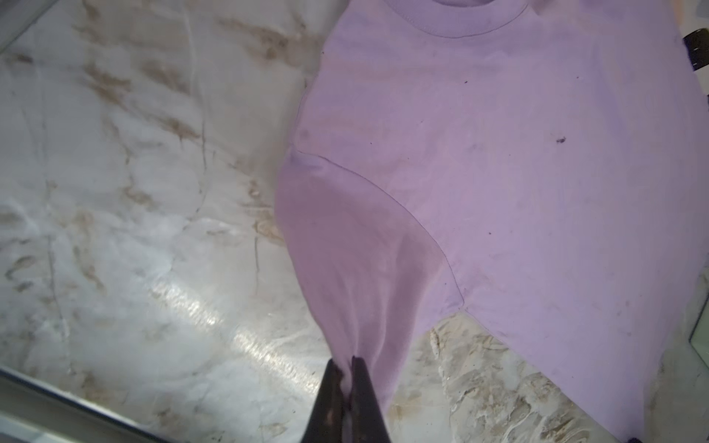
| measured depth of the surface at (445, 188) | 9 in |
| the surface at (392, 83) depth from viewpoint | 8 in |
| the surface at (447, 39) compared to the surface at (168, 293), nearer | the surface at (168, 293) |
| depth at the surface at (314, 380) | 8 in |
